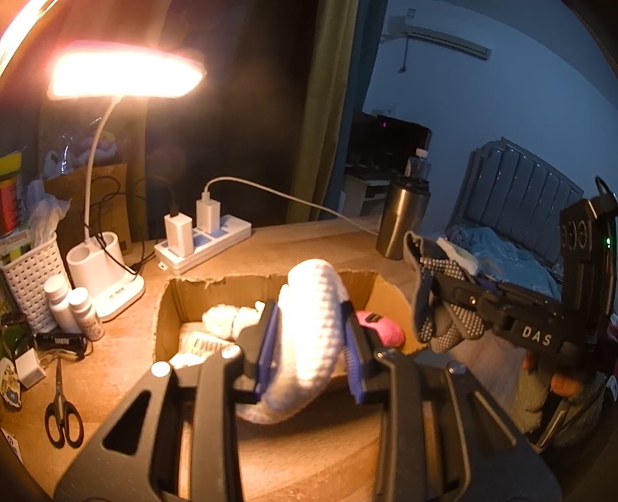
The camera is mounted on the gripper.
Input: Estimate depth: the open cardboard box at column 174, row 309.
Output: 22.8 centimetres
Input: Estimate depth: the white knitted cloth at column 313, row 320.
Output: 9.6 centimetres
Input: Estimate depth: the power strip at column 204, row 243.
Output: 37.3 centimetres
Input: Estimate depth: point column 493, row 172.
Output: 145.8 centimetres
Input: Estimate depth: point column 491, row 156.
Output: 142.0 centimetres
